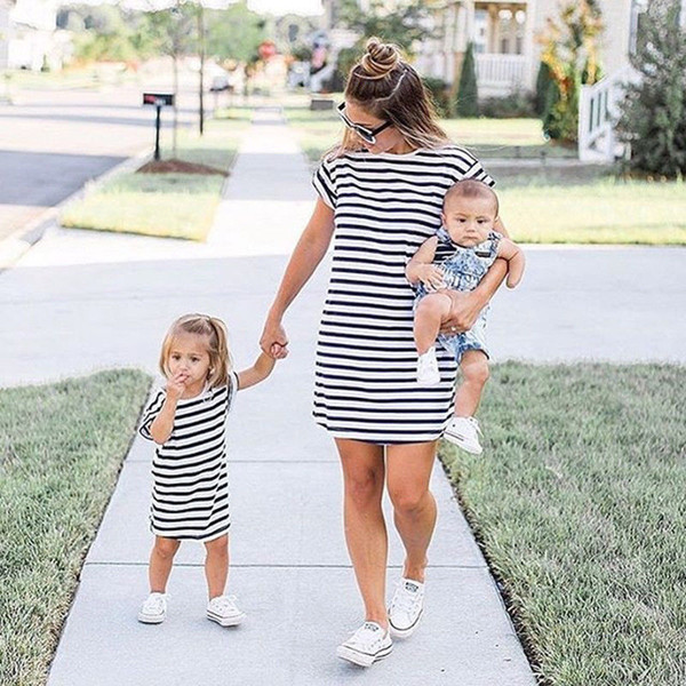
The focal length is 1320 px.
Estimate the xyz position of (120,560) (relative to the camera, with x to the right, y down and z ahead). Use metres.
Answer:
(-0.76, 0.75, 4.51)

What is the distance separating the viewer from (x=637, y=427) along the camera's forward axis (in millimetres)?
6141

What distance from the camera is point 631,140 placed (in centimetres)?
1859

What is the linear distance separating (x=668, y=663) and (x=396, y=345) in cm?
115

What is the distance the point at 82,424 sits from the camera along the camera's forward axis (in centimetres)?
605

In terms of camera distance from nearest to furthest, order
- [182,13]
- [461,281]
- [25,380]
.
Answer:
1. [461,281]
2. [25,380]
3. [182,13]

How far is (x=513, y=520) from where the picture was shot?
4785mm

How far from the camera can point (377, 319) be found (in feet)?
11.7

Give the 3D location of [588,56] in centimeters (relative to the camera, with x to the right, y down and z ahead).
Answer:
(487, -569, 2619)

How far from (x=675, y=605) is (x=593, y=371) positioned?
343cm

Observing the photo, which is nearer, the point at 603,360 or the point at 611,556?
the point at 611,556

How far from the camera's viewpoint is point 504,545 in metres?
4.55

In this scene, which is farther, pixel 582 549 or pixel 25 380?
pixel 25 380

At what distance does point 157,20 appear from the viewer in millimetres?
22172

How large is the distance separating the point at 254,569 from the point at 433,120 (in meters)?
1.71

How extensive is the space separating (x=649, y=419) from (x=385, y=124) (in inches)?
127

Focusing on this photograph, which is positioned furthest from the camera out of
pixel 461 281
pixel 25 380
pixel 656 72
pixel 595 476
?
pixel 656 72

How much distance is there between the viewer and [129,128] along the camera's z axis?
3472cm

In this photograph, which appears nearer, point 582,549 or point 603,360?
point 582,549

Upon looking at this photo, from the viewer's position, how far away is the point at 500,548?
4.53 m

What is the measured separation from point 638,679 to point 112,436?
3.04 metres

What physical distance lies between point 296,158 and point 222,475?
66.1ft

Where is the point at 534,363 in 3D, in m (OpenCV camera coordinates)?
(1.10, 0.12, 7.59)
